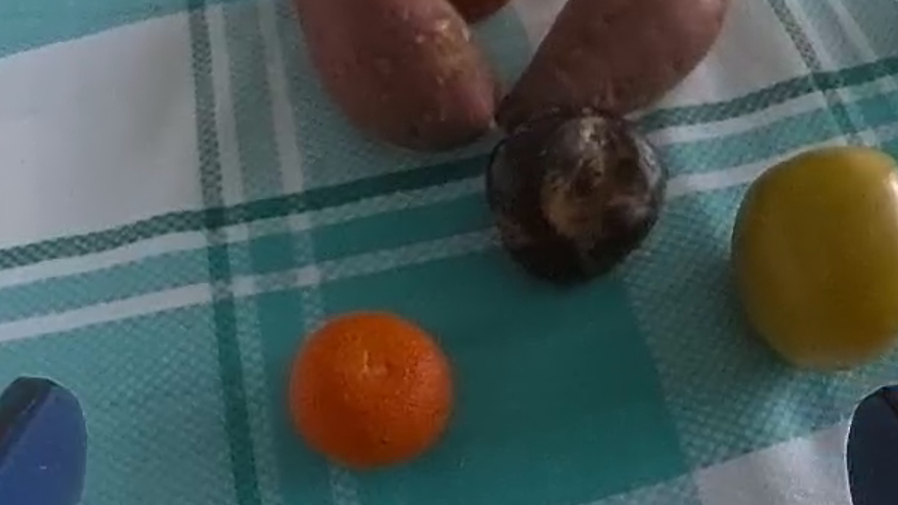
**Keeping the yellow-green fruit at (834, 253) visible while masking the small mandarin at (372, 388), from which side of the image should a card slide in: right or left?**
Left.

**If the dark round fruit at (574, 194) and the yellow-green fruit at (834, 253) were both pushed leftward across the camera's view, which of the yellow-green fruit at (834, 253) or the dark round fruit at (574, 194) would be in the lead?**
The dark round fruit.

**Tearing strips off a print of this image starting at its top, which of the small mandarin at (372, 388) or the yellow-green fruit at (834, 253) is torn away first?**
The yellow-green fruit.

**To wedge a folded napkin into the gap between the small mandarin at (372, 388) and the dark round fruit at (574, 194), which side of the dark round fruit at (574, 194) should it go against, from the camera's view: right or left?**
Left.

